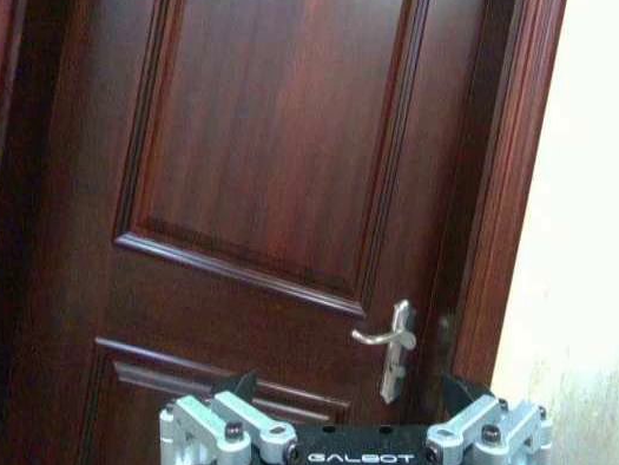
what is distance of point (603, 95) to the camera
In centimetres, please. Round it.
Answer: Approximately 64 centimetres.
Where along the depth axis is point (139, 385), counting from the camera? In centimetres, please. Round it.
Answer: Roughly 65 centimetres.
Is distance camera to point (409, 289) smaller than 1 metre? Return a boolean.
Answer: true
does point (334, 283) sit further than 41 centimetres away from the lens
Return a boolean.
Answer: true
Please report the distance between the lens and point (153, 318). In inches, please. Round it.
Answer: Close to 26 inches.
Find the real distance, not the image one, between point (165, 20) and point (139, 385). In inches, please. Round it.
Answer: It's about 18 inches.
